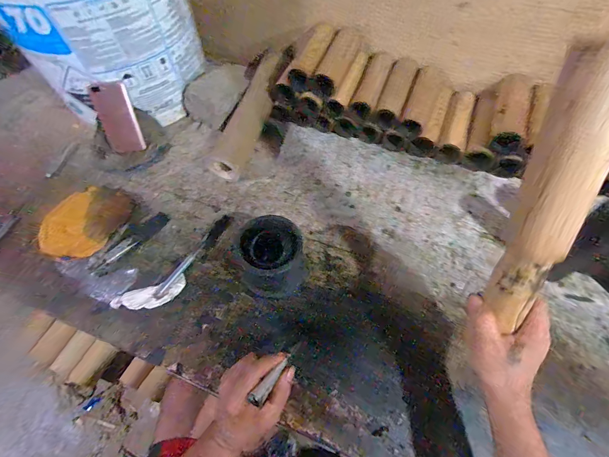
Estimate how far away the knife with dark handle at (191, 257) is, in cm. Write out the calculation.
Edge pixels: (230, 215), (156, 298)
True size: about 19.7 cm
Size in the image = sqrt((230 - 156)^2 + (298 - 215)^2) = 111 px
Focal length: about 310 px
Distance from the camera = focal length * true size / size in the image = 310 * 19.7 / 111 = 55.0 cm
